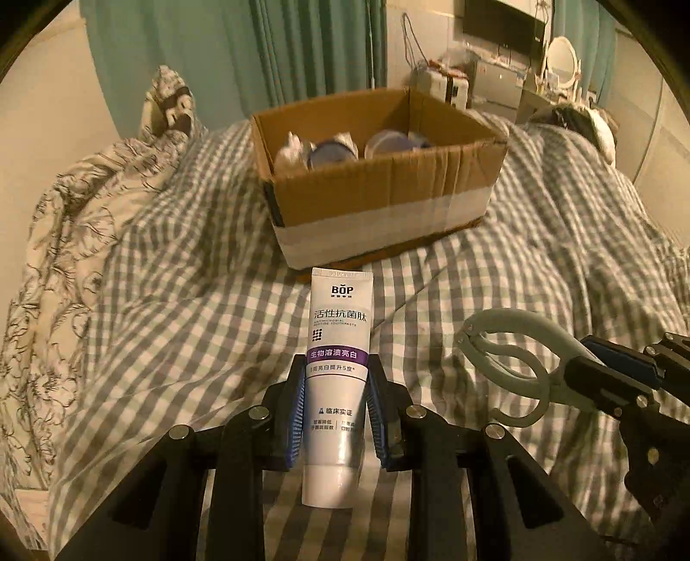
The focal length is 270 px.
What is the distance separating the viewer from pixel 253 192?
1.016 ft

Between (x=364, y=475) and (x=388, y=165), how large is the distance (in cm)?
18.6

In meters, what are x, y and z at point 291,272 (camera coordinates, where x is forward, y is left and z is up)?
(0.247, 0.040, 0.022)

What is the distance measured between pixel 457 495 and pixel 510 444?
2.6cm

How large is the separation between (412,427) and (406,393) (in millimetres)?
19

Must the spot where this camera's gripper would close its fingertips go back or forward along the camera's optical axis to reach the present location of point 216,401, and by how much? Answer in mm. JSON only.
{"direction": "forward", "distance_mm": 28}

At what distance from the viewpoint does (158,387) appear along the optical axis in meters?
0.15

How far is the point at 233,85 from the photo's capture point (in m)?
1.03

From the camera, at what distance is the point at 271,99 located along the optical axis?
1613 mm

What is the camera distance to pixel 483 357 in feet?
0.47

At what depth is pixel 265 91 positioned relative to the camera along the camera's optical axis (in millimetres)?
1506

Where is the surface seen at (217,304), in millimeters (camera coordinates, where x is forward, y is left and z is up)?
(222, 105, -7)

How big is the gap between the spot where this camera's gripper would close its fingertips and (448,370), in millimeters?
82

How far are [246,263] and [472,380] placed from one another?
21.6 centimetres

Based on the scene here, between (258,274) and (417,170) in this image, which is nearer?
(417,170)

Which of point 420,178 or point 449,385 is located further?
point 420,178

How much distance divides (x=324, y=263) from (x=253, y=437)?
17.6cm

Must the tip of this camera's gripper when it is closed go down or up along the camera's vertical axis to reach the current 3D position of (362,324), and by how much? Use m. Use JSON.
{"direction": "up", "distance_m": 0.022}

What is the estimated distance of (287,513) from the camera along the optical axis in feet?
0.32

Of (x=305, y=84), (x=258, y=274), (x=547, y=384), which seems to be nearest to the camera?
(x=547, y=384)

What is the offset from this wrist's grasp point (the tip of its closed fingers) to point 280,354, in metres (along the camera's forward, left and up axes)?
(0.065, 0.041, -0.010)

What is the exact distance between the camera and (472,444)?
0.06m

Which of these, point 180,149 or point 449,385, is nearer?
point 449,385

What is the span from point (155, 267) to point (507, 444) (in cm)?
32.3

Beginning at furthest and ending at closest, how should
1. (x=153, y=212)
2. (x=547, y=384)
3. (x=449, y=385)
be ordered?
(x=153, y=212)
(x=449, y=385)
(x=547, y=384)

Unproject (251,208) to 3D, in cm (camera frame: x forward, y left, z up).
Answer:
(29.7, 10.0, 10.5)

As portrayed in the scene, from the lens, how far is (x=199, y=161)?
37.7 centimetres
